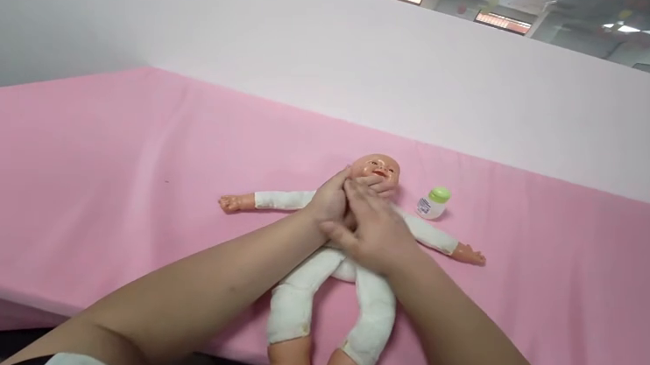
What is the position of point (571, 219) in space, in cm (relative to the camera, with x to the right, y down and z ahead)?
(67.4, 13.8, 68.0)

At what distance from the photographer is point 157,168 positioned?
0.578 m

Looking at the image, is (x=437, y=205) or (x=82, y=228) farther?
(x=437, y=205)

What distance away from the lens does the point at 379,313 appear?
0.355m

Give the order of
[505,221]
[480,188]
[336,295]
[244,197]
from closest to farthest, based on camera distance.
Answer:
1. [336,295]
2. [244,197]
3. [505,221]
4. [480,188]

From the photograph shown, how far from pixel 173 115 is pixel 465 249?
2.647 feet

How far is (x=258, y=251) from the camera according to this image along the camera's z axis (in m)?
0.360

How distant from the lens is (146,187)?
0.535 meters

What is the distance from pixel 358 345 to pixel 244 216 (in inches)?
11.75

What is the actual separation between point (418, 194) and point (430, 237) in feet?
0.617

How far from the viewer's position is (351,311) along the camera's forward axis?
0.413 metres

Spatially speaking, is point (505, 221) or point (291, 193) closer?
point (291, 193)

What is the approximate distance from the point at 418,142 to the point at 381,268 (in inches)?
27.75

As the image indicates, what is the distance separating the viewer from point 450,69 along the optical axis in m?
0.705

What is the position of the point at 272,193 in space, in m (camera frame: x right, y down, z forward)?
(-0.091, 0.024, 0.529)

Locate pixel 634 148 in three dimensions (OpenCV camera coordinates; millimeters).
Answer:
(1021, -138, 742)

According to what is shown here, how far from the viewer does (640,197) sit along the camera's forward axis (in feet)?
2.792

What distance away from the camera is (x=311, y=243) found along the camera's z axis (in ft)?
1.291

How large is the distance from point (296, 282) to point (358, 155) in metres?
0.474

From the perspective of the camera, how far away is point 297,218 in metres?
0.388

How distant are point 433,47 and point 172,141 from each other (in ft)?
2.457

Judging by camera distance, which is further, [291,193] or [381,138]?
[381,138]

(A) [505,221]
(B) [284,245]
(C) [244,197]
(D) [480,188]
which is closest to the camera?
(B) [284,245]
